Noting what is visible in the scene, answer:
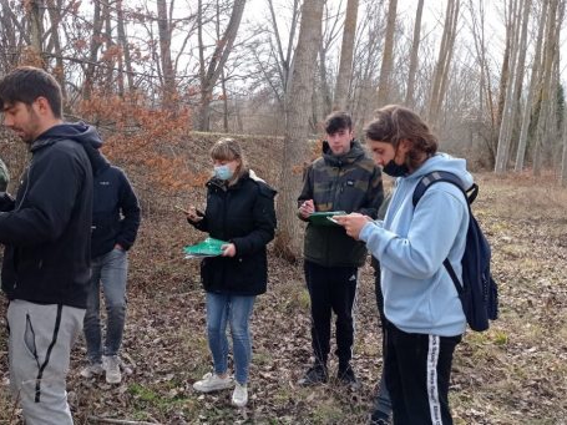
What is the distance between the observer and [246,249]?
12.8 ft

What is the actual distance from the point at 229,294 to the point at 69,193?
6.44 feet

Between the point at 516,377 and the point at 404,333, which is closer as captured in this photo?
the point at 404,333

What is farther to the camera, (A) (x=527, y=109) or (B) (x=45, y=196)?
(A) (x=527, y=109)

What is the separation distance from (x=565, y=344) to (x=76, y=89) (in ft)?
20.7

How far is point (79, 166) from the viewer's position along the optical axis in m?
2.35

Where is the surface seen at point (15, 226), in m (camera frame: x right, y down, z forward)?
(-1.06, 0.05, 2.16)

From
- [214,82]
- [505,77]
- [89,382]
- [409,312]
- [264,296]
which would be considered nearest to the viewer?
[409,312]

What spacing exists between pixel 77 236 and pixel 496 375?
13.6 feet

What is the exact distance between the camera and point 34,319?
7.69 ft

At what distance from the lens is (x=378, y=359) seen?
5.31 metres

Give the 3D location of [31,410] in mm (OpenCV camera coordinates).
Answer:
(-1106, 872, 2399)

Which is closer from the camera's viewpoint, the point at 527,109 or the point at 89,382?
the point at 89,382

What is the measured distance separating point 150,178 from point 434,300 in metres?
6.01

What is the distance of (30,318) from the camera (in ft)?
7.68

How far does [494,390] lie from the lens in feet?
15.8

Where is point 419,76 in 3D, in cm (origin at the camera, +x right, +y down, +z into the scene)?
(1075, -1079, 4528)

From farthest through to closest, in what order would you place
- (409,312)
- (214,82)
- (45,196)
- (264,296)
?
(214,82), (264,296), (409,312), (45,196)

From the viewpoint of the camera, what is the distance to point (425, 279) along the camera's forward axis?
267cm

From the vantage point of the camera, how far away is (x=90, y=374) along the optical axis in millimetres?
4410

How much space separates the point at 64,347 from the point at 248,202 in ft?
6.14

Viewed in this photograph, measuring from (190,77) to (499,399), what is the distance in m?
5.35

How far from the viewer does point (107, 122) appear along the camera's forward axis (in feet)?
22.6
